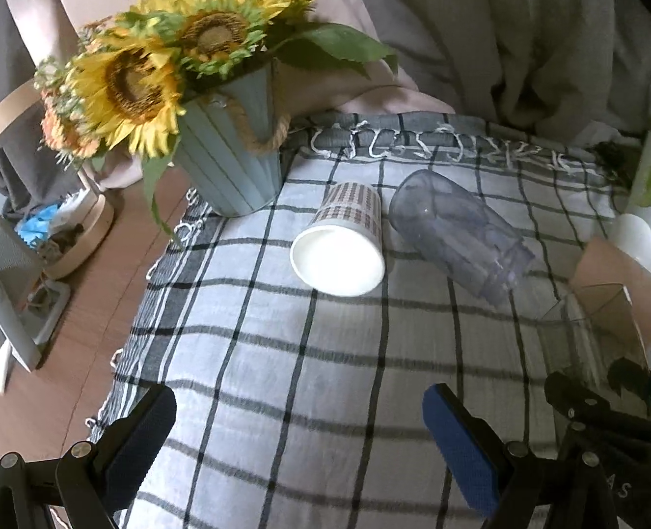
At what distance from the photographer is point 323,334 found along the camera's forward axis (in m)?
0.231

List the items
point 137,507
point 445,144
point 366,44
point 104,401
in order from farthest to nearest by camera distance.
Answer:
point 445,144 > point 366,44 > point 104,401 > point 137,507

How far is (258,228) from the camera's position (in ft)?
1.046

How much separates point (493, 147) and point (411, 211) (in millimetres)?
216

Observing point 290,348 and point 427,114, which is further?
point 427,114

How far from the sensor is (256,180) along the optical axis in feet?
1.015

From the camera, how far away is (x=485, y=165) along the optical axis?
1.110 feet

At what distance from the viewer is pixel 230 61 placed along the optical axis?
14.8 cm

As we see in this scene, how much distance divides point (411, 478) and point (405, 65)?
0.479m

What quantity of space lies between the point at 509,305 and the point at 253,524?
0.263 m

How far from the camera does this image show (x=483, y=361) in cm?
19.8

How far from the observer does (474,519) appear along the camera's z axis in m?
0.127

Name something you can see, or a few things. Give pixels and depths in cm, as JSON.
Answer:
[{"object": "patterned paper cup", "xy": [342, 242], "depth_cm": 21.3}, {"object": "checked cloth", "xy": [283, 409], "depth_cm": 19.6}]

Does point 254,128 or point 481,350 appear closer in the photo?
point 481,350

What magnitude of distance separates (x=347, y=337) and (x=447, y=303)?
8.7cm

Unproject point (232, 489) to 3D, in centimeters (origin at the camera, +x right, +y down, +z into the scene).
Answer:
(-6.3, 15.6, 16.0)

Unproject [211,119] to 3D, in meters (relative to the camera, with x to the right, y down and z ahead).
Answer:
(-0.092, -0.126, 0.222)

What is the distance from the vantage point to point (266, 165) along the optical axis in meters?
0.308
